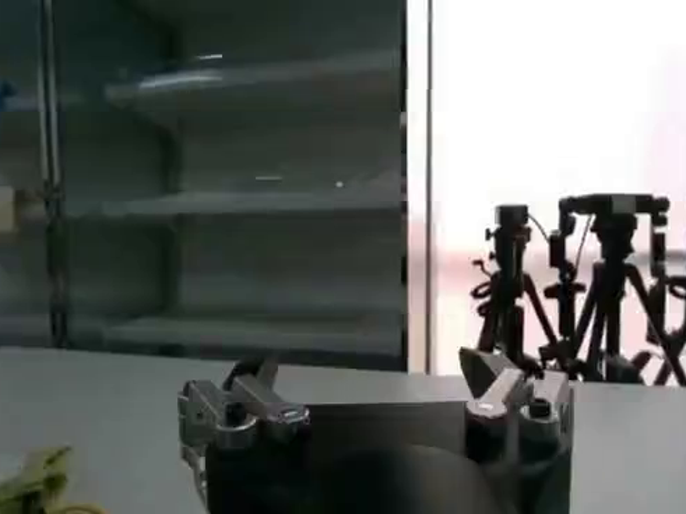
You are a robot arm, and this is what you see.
(1) What's the camera's distance to the point at (555, 23) in feet? Use a full sentence.
Solution: The estimated depth of the point at (555, 23) from the camera is 4.9 feet.
(2) What's the camera's distance to the point at (95, 178) in feet? Use a full sentence.
Solution: The distance between the lens and the point at (95, 178) is 4.5 feet.
(3) Need depth of the point at (134, 226) from the camera. I need it in feet. Use a full sentence.
Solution: The camera depth at the point at (134, 226) is 5.0 feet.
